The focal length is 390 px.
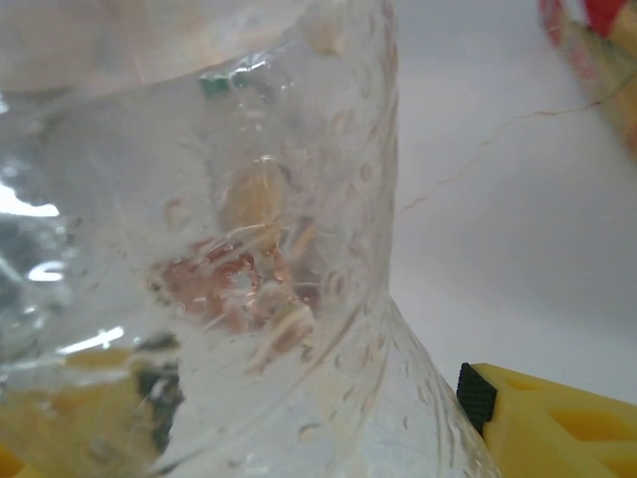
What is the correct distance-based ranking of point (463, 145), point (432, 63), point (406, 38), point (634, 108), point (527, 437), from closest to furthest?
1. point (527, 437)
2. point (634, 108)
3. point (463, 145)
4. point (432, 63)
5. point (406, 38)

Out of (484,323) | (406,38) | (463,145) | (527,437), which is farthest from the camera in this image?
(406,38)

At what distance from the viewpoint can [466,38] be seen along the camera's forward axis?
0.308 metres

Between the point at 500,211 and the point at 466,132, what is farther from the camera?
the point at 466,132

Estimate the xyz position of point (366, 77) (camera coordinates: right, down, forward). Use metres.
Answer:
(0.043, -0.139, 0.334)

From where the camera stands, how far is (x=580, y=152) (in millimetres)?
239

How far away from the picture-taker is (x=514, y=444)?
6.9 centimetres

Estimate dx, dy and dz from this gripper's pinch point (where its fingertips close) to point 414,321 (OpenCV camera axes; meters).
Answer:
(0.061, 0.019, 0.155)

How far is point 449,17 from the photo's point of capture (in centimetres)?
32.3

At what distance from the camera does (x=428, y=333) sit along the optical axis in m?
0.243

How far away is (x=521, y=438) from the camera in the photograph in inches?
2.62

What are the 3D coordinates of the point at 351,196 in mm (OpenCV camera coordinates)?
(27, -32, 296)

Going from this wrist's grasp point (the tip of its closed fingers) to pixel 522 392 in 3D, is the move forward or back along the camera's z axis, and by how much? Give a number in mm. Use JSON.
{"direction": "back", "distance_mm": 21}

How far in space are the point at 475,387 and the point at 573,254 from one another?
7.06 inches

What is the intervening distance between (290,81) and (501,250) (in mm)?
202

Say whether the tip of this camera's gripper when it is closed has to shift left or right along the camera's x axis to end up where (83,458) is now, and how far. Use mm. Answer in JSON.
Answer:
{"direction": "left", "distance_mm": 35}

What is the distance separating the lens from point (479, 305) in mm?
235

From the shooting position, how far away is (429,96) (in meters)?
0.305

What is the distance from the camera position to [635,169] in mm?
222

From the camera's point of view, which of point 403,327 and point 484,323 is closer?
point 484,323

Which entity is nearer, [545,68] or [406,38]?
[545,68]

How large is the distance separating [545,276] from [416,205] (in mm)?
93

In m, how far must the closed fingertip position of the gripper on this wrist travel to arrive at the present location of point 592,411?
0.054

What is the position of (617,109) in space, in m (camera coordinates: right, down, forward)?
(0.158, -0.068, 0.203)

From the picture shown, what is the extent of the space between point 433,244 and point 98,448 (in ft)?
0.764

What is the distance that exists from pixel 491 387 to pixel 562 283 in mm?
177
